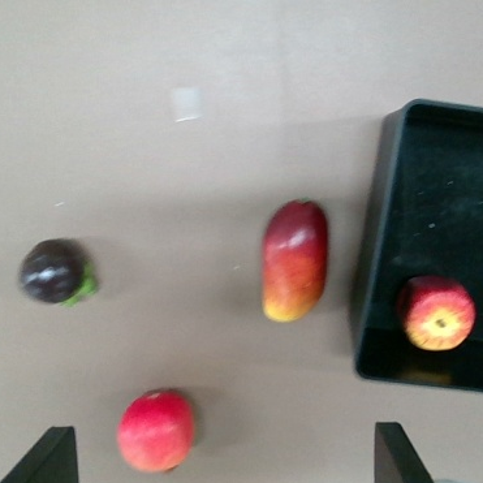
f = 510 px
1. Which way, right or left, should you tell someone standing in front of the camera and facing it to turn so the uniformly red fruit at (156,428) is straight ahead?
right
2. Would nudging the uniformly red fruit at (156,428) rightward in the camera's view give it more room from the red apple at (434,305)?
no
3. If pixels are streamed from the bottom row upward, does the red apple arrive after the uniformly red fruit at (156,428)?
yes
